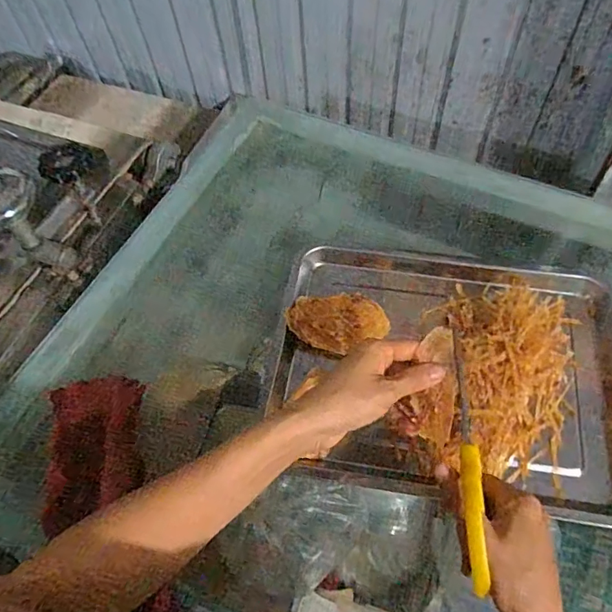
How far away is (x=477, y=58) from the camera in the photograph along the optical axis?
2.476 feet

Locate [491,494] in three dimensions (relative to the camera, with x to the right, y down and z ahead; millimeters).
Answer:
(154, 156, 387)

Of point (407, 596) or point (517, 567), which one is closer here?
point (517, 567)

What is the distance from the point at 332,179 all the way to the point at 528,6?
366 millimetres

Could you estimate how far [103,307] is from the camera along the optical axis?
61.1 cm

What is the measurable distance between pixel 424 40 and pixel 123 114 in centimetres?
60.4

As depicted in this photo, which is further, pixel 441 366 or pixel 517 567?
pixel 441 366

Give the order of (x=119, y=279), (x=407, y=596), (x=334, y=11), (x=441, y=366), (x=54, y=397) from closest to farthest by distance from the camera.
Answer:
1. (x=441, y=366)
2. (x=54, y=397)
3. (x=119, y=279)
4. (x=334, y=11)
5. (x=407, y=596)

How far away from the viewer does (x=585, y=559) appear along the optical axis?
0.895 meters

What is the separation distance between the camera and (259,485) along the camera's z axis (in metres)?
0.363

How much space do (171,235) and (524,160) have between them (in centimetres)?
63.4

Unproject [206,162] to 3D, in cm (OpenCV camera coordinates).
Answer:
(-14.7, -21.4, 73.4)

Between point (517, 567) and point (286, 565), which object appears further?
point (286, 565)

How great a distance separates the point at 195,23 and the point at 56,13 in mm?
351

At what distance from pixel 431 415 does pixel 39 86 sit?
1.091 meters

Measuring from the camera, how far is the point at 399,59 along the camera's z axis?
0.813 meters

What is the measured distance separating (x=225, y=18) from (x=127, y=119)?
0.894ft

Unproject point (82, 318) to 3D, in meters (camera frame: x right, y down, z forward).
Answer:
(-0.273, 0.017, 0.605)

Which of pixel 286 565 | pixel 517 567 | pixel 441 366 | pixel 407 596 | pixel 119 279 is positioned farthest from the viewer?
pixel 407 596

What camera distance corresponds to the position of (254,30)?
2.895 ft

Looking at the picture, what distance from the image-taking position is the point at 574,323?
0.548 m

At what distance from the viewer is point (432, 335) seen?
0.410 m

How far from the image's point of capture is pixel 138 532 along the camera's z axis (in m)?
0.328
